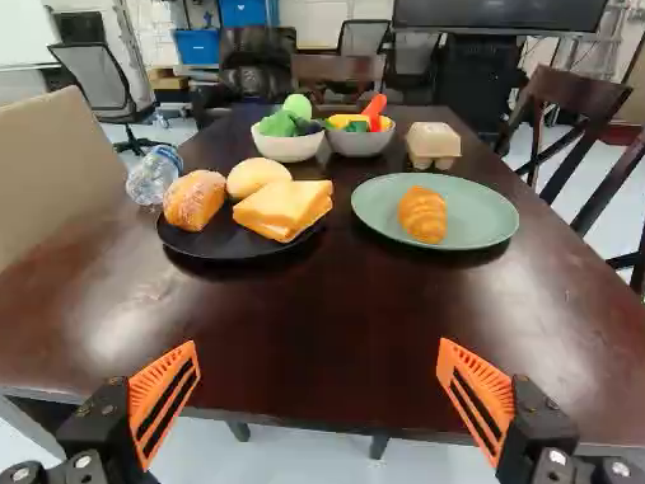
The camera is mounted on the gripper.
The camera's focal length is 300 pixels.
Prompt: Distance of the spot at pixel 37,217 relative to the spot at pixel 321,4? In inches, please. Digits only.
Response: 138.2

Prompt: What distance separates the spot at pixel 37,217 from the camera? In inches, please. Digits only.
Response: 26.2

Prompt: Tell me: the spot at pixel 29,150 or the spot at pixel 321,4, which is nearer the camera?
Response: spot at pixel 29,150

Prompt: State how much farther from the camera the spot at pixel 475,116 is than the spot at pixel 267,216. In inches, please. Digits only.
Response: 106.1

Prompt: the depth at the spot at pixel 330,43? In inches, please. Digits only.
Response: 134.9

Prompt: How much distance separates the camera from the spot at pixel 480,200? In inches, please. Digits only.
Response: 20.9

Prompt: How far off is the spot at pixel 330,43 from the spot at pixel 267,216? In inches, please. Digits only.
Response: 142.5

